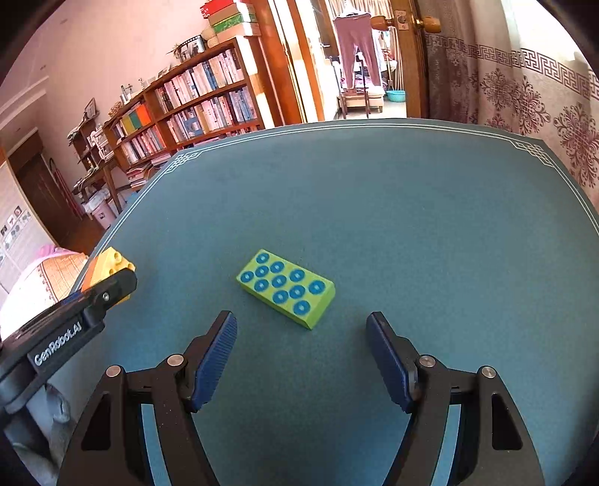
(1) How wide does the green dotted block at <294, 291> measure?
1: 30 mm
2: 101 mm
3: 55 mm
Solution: 1
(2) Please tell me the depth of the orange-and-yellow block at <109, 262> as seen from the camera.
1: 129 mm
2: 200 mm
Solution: 1
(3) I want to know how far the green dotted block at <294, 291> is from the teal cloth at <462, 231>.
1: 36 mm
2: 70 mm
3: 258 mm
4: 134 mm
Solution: 4
